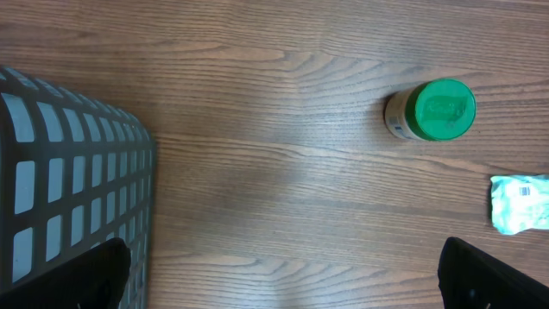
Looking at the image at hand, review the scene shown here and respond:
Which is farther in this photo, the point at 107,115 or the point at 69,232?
the point at 107,115

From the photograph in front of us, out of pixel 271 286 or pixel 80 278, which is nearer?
pixel 80 278

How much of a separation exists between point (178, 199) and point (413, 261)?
340 mm

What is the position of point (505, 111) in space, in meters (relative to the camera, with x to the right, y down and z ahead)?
(0.314, -0.058, 0.375)

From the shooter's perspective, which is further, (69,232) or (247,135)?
(247,135)

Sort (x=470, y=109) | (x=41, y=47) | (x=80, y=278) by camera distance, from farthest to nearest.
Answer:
(x=41, y=47) → (x=470, y=109) → (x=80, y=278)

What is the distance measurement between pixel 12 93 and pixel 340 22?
346 mm

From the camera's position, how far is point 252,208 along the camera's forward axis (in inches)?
15.25

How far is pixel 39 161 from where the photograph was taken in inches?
6.12

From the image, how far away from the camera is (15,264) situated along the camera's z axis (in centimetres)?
14.4

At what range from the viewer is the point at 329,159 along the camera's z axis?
0.381 m

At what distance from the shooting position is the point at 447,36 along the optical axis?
36.8 cm

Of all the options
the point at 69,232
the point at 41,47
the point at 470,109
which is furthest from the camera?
the point at 41,47

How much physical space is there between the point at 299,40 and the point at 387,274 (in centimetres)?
34.4

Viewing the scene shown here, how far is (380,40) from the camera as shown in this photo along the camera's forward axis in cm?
36.9

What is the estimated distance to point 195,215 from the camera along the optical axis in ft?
1.275

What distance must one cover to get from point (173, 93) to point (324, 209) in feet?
0.847

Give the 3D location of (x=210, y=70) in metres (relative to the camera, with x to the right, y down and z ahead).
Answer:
(-0.086, -0.112, 0.374)

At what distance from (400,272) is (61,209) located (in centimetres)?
40.4

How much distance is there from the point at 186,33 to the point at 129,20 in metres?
0.076

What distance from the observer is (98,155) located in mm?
217

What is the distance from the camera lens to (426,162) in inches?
14.99

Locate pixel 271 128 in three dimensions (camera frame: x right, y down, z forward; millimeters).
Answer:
(-4, -35, 379)
